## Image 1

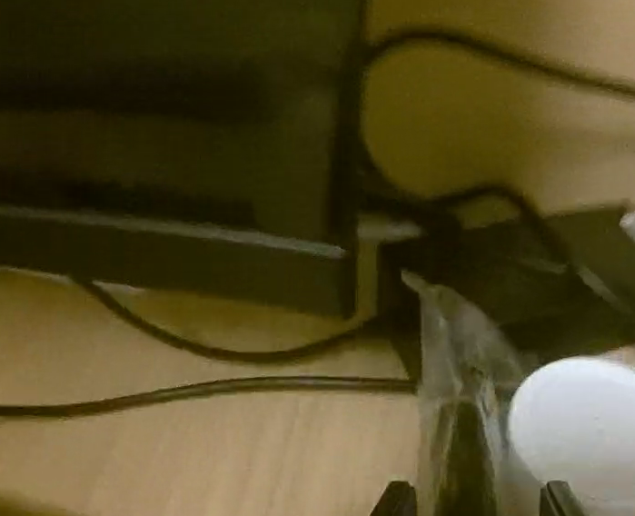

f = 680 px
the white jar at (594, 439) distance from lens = 171 mm
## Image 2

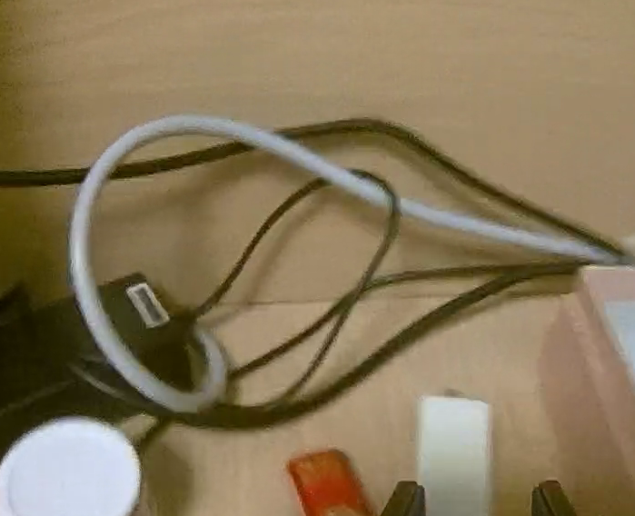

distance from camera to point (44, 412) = 249 mm
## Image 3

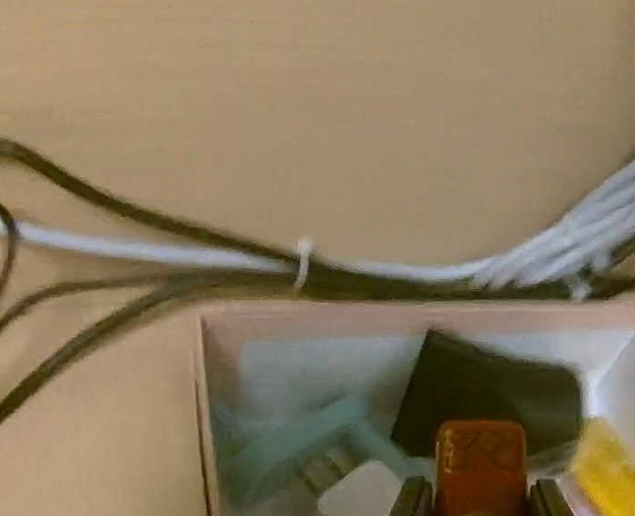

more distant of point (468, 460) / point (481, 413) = Point (481, 413)
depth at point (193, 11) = 230 mm
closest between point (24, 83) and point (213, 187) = Point (24, 83)
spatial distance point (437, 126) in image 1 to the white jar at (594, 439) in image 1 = 146 mm
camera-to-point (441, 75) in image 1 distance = 257 mm
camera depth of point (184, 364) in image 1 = 251 mm
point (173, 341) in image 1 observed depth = 257 mm
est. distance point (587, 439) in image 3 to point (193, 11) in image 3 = 230 mm
